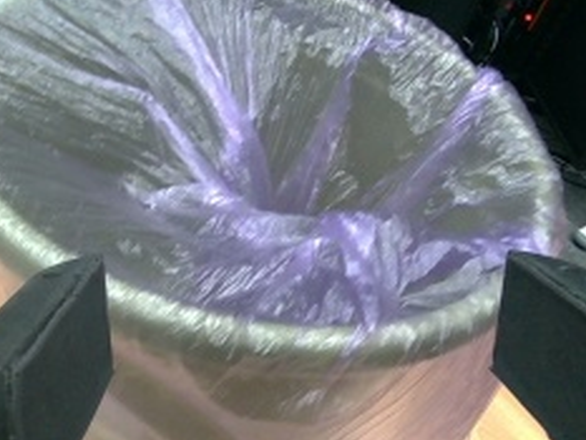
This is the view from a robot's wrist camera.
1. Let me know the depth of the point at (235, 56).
roughly 24.5 cm
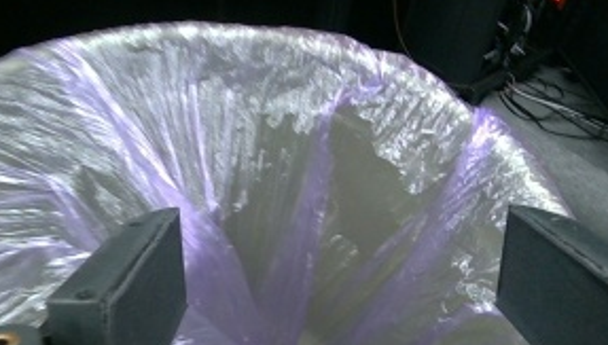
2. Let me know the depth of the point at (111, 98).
roughly 18.5 cm
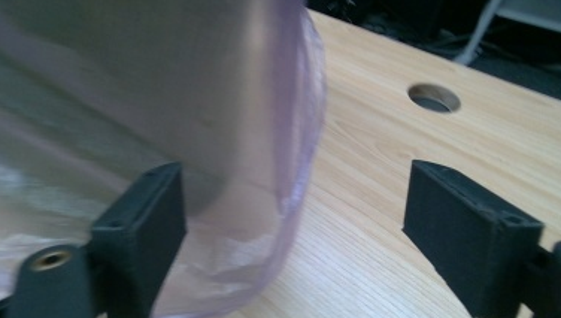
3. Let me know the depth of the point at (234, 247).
roughly 19.4 cm
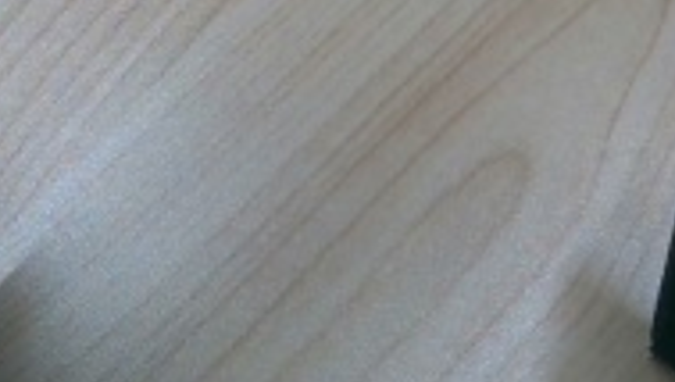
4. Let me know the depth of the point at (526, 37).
roughly 12.5 cm
